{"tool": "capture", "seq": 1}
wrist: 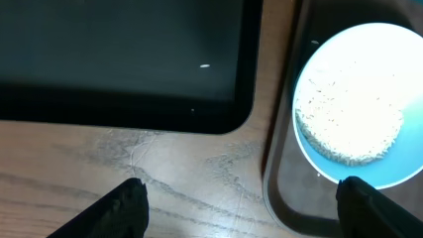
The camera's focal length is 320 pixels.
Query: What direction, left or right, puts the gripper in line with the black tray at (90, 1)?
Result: left
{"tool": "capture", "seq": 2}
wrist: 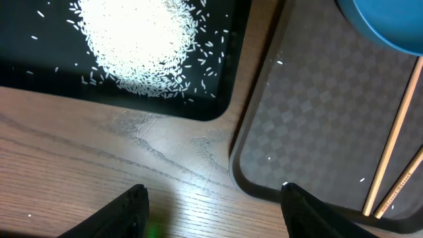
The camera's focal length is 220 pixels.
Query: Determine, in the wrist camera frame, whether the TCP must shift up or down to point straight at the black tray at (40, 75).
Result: up
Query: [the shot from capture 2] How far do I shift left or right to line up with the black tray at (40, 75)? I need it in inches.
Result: left 7.1 inches
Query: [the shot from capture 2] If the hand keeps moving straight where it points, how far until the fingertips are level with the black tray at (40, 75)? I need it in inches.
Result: approx. 5.9 inches
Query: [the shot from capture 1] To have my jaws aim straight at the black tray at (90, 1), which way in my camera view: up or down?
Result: up
